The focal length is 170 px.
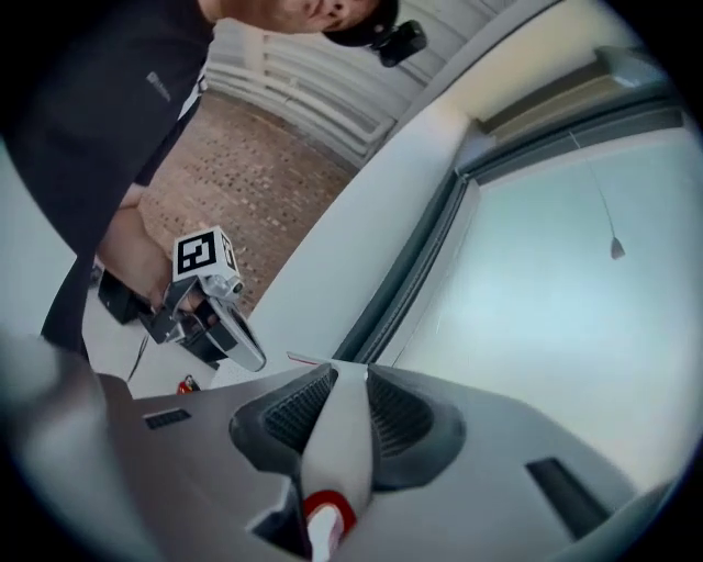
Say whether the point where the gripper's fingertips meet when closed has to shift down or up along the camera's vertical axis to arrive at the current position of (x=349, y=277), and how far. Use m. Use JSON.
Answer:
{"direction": "up", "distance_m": 0.066}

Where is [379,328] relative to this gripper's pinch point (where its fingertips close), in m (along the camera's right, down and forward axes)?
(0.078, 0.065, 0.298)

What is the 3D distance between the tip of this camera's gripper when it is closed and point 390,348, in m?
0.334

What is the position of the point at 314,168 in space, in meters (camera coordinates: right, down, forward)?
(-0.397, -1.238, 1.578)

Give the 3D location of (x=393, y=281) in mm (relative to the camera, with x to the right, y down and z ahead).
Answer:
(117, -1, 445)

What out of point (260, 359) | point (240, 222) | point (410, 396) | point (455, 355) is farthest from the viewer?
point (240, 222)

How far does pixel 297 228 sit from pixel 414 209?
4.308ft

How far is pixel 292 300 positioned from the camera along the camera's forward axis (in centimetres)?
42.0

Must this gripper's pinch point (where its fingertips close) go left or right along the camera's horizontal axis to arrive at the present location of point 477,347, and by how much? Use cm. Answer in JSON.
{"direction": "right", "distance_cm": 24.1}

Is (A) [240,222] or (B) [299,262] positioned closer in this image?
(B) [299,262]

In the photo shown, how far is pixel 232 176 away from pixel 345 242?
6.029 ft

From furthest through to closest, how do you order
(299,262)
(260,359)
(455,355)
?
(299,262)
(455,355)
(260,359)

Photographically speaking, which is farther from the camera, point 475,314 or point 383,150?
point 383,150

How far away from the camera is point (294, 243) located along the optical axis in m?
1.549

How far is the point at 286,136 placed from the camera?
58.38 inches

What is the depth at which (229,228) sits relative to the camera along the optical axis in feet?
4.510

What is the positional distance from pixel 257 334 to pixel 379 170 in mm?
607

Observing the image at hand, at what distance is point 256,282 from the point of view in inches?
57.41

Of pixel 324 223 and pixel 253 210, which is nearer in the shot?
pixel 324 223

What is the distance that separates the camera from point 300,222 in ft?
5.107

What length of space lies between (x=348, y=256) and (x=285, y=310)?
0.226 meters

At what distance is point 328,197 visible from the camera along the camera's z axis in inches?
63.92

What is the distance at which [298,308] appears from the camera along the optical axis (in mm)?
426

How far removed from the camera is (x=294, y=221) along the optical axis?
154.4cm

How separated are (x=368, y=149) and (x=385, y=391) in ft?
6.705

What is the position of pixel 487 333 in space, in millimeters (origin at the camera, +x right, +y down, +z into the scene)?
(254, 96, 251)

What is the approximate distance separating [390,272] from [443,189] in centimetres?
35.3
